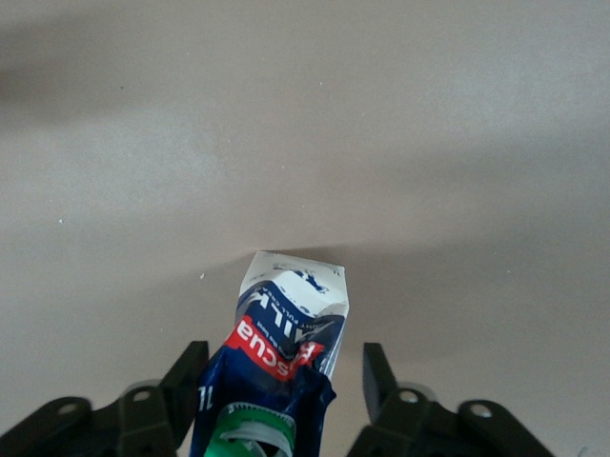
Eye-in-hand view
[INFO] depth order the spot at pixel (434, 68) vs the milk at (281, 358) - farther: the spot at pixel (434, 68)
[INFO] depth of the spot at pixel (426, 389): 33.4 centimeters
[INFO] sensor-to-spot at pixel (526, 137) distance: 28.7 centimeters
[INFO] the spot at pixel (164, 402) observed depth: 11.0 centimeters
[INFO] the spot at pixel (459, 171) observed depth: 29.4 centimeters
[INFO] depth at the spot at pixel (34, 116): 29.7 centimeters
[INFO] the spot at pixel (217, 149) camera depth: 29.7 centimeters
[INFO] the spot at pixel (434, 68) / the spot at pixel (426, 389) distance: 27.4 centimeters
